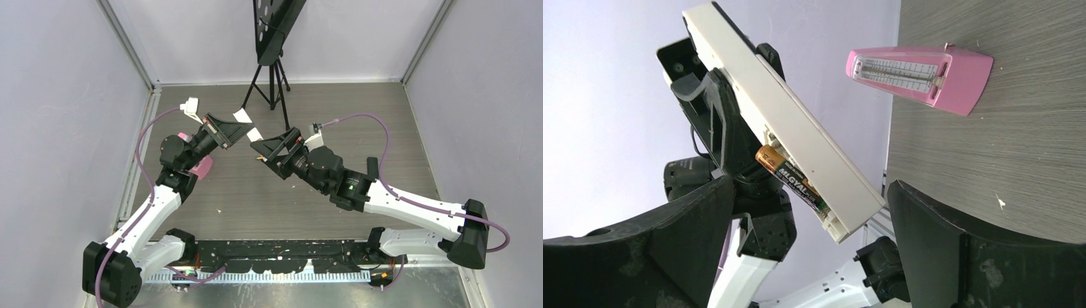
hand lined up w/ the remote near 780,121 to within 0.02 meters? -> no
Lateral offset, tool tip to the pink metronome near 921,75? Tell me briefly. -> For the pink metronome near 921,75: 0.159 meters right.
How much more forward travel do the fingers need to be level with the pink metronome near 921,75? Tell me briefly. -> 0.273 meters forward.
